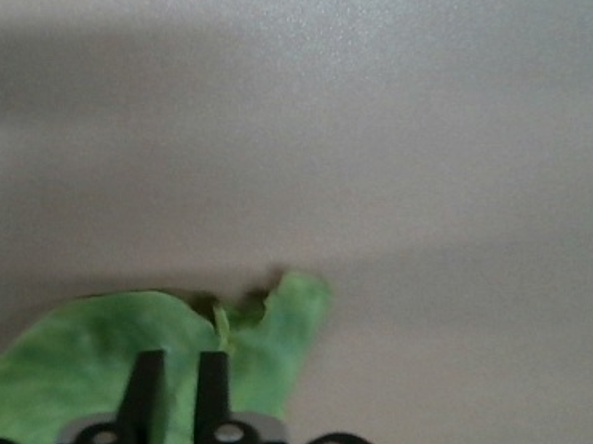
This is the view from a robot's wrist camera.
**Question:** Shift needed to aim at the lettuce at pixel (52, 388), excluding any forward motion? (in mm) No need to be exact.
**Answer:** Correction is 46mm to the left and 22mm down.

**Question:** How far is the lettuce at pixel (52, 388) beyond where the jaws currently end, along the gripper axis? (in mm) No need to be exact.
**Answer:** Approximately 40mm.

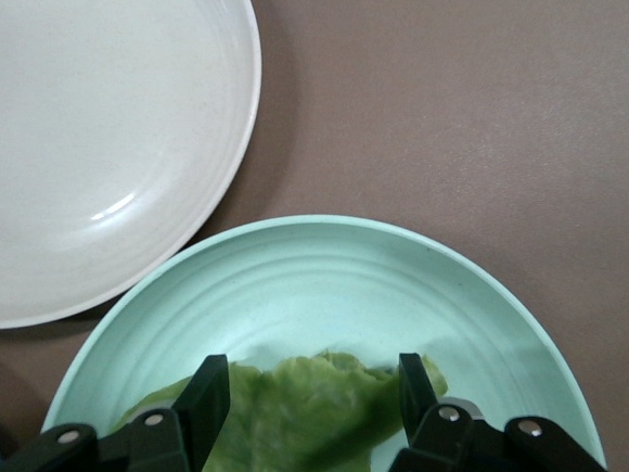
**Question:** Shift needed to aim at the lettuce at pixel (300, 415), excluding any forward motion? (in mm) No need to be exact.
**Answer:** Correction is 3mm to the left and 7mm down.

